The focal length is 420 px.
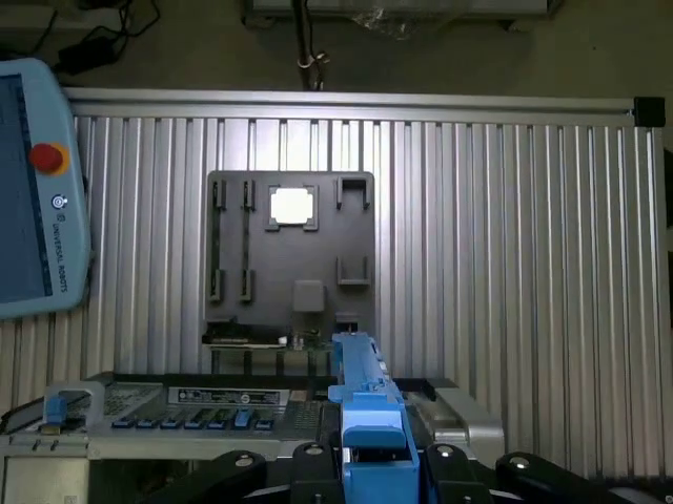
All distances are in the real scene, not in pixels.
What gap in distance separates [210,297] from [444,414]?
0.282 m

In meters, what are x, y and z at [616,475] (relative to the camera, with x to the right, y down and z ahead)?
(0.350, 0.272, 0.510)

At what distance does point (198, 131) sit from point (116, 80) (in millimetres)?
1094

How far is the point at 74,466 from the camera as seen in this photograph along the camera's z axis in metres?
0.332

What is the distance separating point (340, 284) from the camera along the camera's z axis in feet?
1.651

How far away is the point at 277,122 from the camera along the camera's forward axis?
522mm

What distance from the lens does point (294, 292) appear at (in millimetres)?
369

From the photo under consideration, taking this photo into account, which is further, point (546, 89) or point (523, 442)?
point (546, 89)

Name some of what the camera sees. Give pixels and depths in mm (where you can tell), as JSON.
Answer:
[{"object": "disk", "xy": [367, 403]}, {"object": "slatted table", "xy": [505, 264], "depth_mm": 521}, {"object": "teach pendant", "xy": [37, 189], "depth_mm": 473}]

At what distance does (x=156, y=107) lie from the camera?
519 millimetres

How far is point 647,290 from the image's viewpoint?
0.524 m

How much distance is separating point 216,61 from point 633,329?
54.15 inches

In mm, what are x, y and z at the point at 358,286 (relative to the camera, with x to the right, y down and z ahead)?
(27, 36, 503)

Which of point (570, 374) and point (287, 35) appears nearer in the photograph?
point (570, 374)

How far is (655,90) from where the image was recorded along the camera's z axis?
4.655 feet

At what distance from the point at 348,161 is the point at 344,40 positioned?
106.2cm

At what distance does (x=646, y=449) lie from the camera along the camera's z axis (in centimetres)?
51.2
